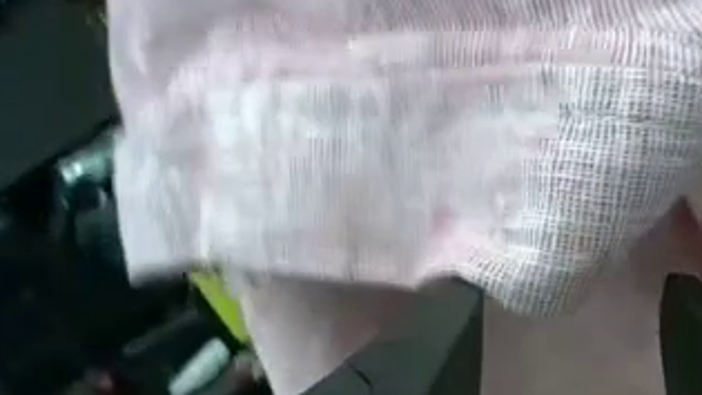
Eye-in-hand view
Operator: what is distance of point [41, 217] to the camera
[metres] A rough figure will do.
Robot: 2.6 m.
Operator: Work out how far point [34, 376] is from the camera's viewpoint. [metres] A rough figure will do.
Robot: 2.7 m.
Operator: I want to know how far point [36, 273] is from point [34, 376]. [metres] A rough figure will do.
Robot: 0.4 m.
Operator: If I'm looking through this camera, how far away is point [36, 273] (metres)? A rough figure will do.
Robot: 2.6 m.
